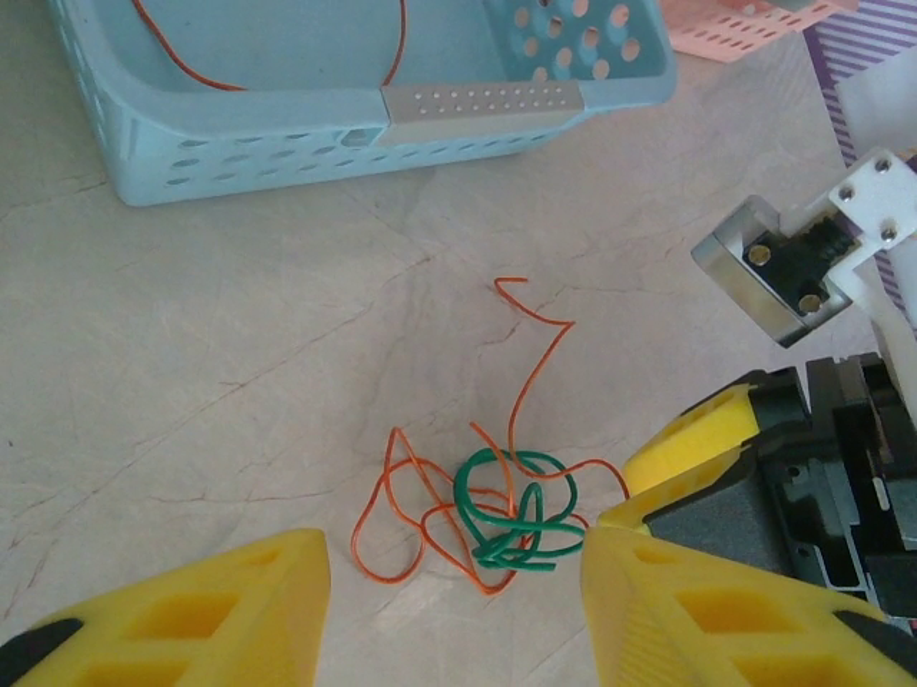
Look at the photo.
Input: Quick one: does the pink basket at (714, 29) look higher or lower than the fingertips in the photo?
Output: higher
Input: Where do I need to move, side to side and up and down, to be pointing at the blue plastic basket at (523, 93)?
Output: 0.9 inches to the right and 2.6 inches up
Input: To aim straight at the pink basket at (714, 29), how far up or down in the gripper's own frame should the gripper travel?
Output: 3.8 inches up
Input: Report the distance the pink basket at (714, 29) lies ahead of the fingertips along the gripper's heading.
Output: 13.2 inches
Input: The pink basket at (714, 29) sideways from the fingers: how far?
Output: 6.6 inches to the right
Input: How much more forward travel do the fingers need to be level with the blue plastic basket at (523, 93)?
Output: 4.8 inches
